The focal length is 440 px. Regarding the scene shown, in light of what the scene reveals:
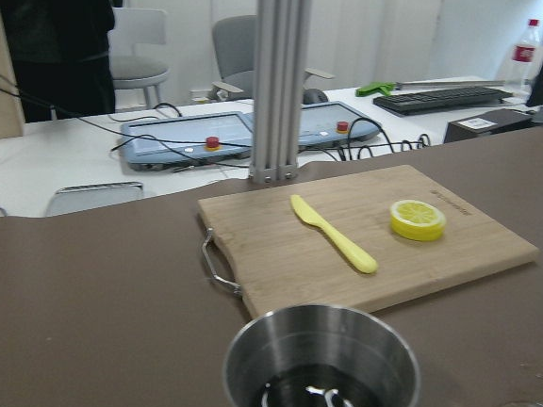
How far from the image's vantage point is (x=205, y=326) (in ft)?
1.321

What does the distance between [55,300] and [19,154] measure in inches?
21.76

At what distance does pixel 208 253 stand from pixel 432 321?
0.775ft

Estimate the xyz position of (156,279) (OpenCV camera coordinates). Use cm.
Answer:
(-11.7, 7.7, 44.8)

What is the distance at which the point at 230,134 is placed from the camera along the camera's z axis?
940mm

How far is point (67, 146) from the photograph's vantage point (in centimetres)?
89.7

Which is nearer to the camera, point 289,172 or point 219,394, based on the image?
point 219,394

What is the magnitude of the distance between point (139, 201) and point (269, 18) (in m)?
0.279

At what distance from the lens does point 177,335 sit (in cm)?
39.5

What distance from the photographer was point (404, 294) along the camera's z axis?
0.434 meters

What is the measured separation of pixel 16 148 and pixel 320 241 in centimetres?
70.9

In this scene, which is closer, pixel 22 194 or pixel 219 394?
pixel 219 394

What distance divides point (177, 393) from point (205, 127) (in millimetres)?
696

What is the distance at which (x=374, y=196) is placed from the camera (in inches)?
22.96

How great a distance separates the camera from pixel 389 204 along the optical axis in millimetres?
567

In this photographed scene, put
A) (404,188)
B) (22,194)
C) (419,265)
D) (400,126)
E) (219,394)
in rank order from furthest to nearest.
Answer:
(400,126)
(22,194)
(404,188)
(419,265)
(219,394)

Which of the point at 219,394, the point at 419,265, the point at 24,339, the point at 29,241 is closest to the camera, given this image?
the point at 219,394

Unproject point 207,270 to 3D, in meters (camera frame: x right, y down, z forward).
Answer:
(-0.067, 0.071, 0.461)

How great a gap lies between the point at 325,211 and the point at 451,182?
21.2cm

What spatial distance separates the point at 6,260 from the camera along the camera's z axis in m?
0.485

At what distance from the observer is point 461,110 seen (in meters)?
1.115

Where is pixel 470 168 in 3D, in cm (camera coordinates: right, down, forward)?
(30.2, -5.3, 65.8)

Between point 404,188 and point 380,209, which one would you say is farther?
point 404,188
